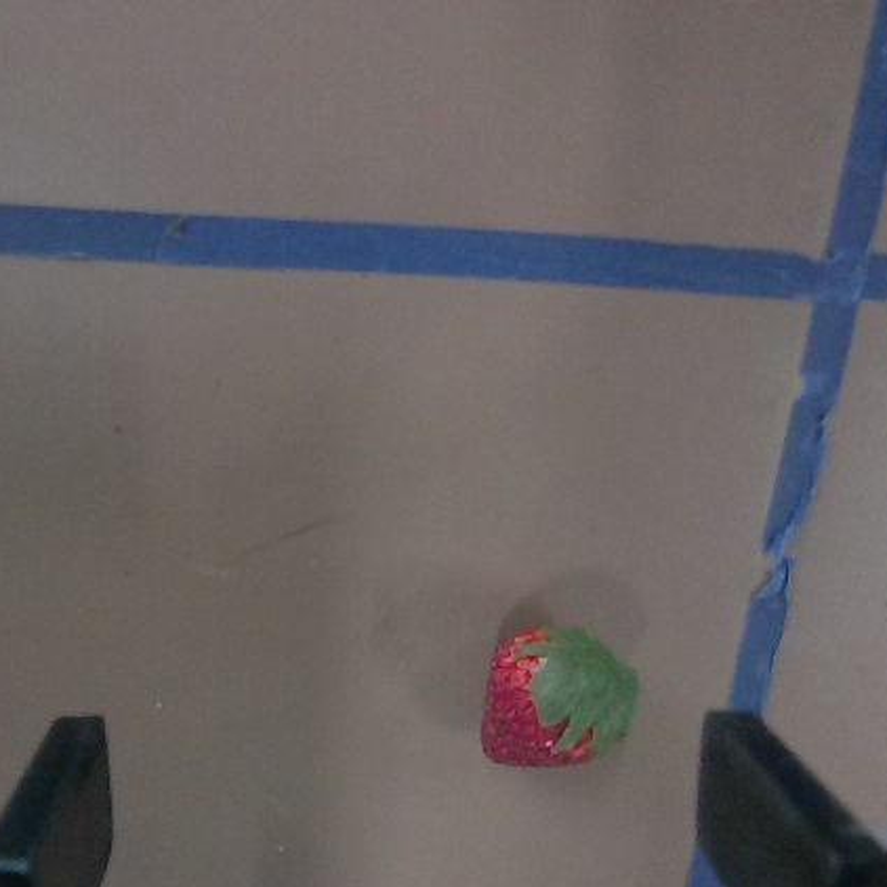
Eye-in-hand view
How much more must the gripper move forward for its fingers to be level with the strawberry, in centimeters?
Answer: 4.3 centimeters
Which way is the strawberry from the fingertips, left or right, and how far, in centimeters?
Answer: right by 3.4 centimeters
